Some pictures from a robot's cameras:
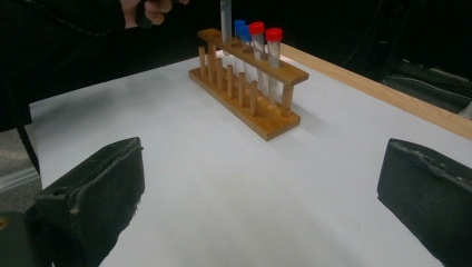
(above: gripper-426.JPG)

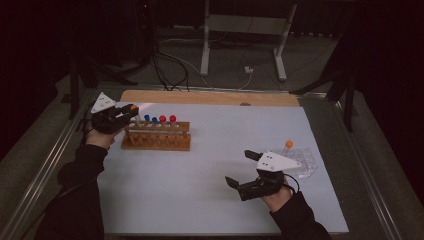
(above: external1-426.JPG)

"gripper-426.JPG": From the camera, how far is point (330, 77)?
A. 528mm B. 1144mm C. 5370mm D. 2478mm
A
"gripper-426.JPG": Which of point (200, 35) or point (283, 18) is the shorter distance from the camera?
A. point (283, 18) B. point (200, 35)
B
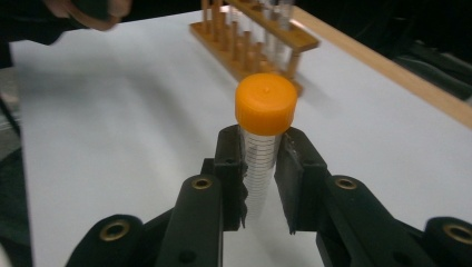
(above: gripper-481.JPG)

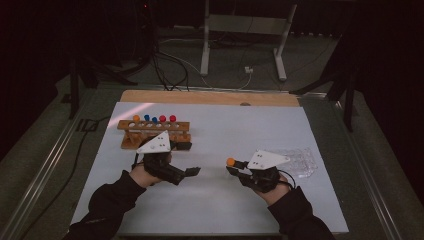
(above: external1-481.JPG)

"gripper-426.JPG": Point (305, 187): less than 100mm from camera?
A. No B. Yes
A
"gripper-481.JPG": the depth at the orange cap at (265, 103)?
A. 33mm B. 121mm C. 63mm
C
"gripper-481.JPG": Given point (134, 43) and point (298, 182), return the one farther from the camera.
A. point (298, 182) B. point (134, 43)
B
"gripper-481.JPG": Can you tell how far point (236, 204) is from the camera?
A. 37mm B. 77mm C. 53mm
B
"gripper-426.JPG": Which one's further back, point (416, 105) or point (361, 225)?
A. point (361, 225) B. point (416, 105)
B
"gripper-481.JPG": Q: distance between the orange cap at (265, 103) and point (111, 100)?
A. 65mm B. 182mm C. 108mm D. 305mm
D
